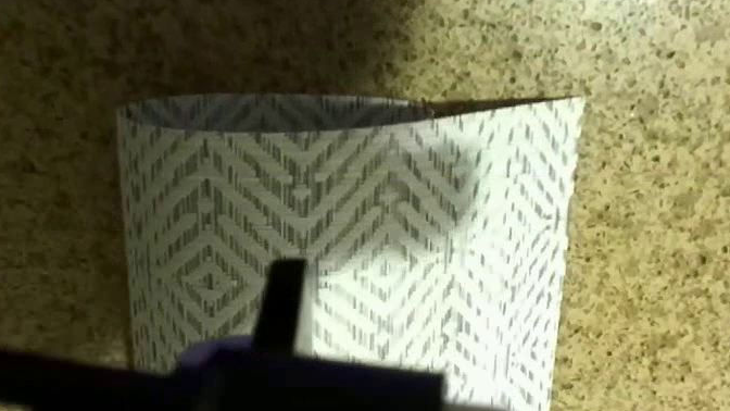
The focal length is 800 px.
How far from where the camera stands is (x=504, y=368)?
371mm

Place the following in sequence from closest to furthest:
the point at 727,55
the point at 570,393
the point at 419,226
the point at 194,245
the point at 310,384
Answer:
the point at 310,384 < the point at 194,245 < the point at 419,226 < the point at 727,55 < the point at 570,393

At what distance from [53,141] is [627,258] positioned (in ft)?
0.879

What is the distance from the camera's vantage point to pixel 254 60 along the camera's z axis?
1.142 feet

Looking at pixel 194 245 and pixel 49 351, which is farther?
pixel 49 351

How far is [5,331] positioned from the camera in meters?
0.387

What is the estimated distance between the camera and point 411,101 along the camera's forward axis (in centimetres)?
35.1

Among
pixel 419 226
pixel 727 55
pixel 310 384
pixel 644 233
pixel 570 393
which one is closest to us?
pixel 310 384

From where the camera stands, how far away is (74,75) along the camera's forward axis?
351mm

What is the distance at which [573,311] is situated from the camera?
1.244 feet

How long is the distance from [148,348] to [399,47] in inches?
6.52

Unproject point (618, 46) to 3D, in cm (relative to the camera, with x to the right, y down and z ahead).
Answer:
(11.0, -6.9, 34.3)

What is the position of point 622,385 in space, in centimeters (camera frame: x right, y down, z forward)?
(12.7, 8.8, 39.0)

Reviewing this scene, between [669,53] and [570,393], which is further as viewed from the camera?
[570,393]

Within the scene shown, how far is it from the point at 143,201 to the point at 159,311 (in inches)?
1.81

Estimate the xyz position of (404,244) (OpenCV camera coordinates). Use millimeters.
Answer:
(16, 15, 318)

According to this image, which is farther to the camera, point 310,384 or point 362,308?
point 362,308

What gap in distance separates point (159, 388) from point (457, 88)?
10.05 inches

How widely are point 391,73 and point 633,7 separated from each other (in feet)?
0.351

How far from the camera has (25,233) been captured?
1.222 ft

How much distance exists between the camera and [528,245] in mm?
362

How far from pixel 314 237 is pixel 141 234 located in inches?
2.70

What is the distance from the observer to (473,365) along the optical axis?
1.173ft
